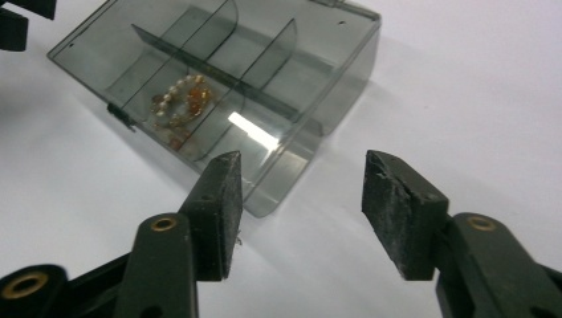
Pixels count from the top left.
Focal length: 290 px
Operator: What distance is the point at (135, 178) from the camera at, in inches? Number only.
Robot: 7.8
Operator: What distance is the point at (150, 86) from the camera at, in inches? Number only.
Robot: 7.9
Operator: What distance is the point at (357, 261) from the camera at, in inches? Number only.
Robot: 5.8
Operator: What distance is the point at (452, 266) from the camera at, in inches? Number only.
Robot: 2.6
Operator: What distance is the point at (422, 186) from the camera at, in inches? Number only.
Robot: 3.0
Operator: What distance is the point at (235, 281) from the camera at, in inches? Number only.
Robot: 6.1
